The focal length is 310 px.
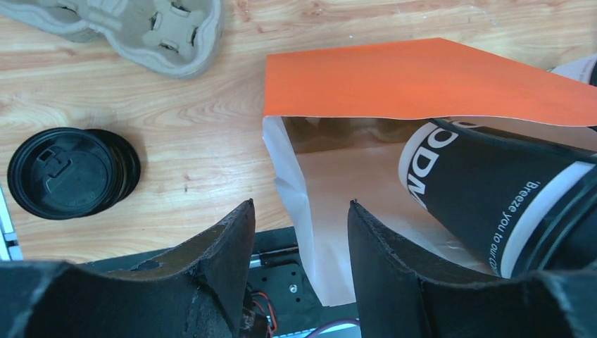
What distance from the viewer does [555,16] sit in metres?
0.424

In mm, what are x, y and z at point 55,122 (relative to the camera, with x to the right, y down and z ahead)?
(-300, -60, 363)

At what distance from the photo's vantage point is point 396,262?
7.8 centimetres

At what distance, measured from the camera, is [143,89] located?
371 millimetres

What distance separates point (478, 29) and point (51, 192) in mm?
551

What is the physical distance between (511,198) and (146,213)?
0.392 metres

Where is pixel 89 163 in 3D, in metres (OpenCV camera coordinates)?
(-0.223, -0.009, 0.313)

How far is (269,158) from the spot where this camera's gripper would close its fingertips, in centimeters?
25.7

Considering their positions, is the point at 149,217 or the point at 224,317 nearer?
the point at 224,317

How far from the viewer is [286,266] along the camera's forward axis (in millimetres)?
415

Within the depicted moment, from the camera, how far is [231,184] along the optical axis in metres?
0.399

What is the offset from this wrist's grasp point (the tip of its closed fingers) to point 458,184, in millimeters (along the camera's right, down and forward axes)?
(87, -10, 17)

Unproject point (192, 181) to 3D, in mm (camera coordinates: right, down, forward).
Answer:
(-144, 12, 392)

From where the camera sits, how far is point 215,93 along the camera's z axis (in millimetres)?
382

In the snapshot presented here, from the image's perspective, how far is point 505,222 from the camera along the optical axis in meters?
0.140

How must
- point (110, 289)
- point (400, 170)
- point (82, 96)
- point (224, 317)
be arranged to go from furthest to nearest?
point (82, 96) → point (400, 170) → point (224, 317) → point (110, 289)

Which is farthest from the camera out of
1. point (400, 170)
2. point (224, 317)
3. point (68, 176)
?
point (68, 176)

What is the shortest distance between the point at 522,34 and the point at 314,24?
0.296 meters

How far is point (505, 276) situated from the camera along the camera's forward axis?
145 millimetres

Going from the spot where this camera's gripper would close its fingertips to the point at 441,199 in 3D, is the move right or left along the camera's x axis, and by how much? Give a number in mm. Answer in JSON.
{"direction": "right", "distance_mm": 82}

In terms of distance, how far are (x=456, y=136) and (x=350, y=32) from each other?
267 mm

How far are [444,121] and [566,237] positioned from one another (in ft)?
0.324

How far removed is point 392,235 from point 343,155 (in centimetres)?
29.6

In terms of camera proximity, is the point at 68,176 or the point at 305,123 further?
the point at 305,123

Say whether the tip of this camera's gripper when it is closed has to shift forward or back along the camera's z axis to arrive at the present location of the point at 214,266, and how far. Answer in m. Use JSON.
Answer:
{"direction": "back", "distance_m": 0.072}

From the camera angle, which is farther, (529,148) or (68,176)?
(68,176)

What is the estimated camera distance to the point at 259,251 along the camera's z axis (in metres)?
0.427
